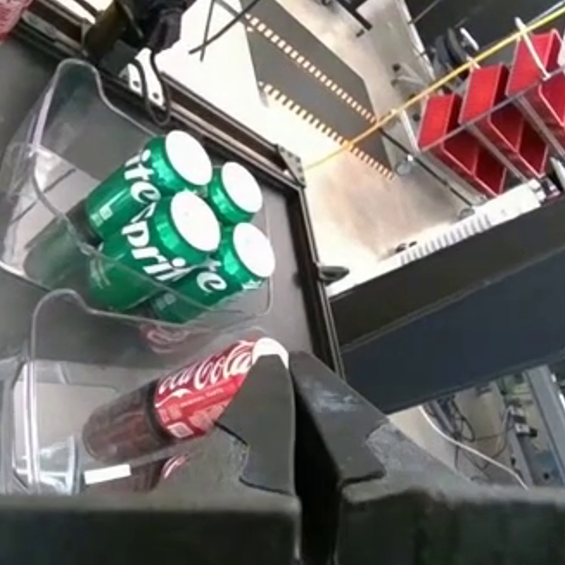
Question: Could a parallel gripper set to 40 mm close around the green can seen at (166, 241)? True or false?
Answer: false

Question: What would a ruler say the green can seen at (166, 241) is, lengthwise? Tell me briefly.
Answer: Judging from the image, the green can seen at (166, 241) is about 138 mm long.

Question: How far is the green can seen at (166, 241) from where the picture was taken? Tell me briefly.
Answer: In camera coordinates, the green can seen at (166, 241) has a depth of 451 mm.

